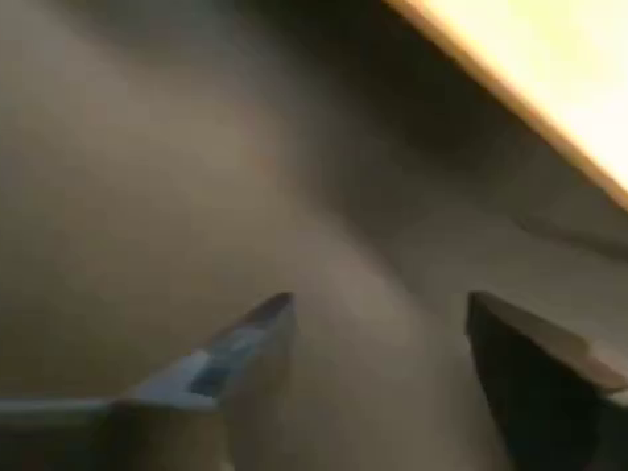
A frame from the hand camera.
Report the depth value at the surface at (280, 436). Use inches.
=> 11.7 in
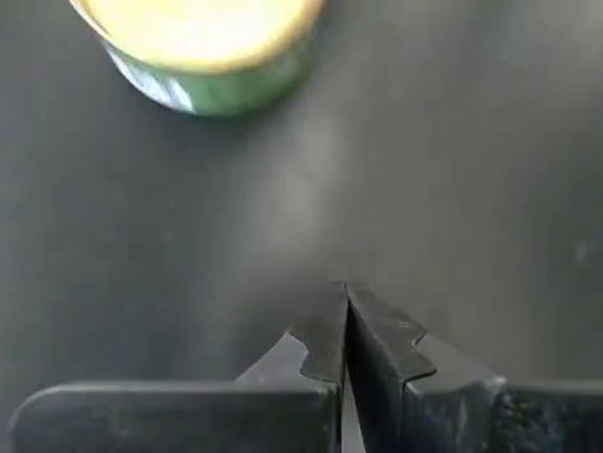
Report the depth value at the surface at (279, 364). Use inches.
=> 2.4 in
